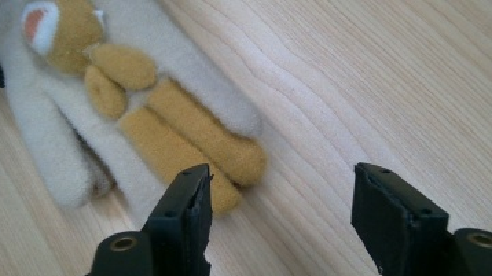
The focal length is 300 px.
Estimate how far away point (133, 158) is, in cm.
15.4
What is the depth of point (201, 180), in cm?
9.1
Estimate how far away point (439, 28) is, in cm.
18.7
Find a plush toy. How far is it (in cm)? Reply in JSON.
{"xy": [129, 110], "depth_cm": 15.6}
